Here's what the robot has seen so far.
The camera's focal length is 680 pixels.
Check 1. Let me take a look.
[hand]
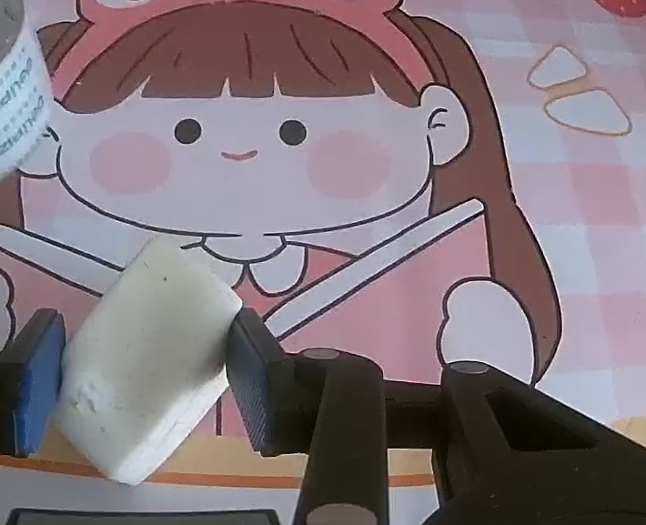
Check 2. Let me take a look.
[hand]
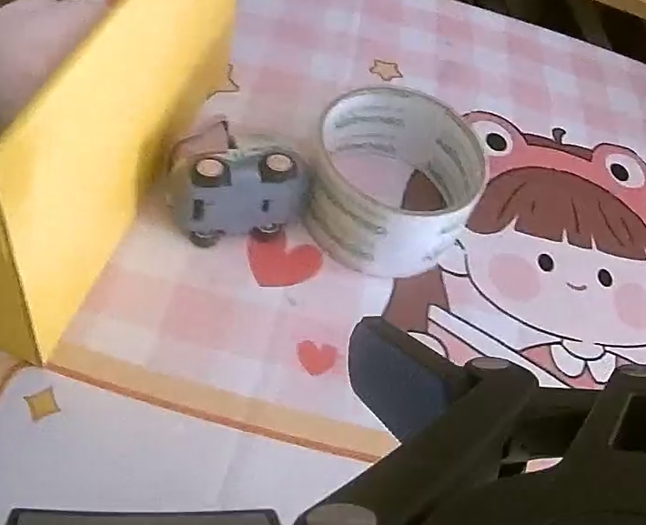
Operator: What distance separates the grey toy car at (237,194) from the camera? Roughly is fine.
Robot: 0.28 metres
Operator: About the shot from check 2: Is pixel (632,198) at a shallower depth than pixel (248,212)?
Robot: no
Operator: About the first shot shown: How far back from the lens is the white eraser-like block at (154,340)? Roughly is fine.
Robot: 0.14 metres
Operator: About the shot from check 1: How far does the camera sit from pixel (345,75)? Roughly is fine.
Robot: 0.25 metres
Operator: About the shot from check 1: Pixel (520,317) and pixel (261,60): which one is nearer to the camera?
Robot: pixel (520,317)
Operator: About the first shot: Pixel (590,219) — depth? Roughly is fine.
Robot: 0.23 metres
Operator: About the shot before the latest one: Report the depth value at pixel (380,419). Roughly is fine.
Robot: 0.08 metres
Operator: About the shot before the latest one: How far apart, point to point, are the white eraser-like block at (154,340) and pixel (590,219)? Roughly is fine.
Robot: 0.16 metres
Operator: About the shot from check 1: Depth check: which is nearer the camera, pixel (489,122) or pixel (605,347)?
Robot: pixel (605,347)
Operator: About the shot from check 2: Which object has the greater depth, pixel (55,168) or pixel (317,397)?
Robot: pixel (317,397)
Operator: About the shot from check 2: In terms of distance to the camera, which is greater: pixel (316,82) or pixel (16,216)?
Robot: pixel (316,82)
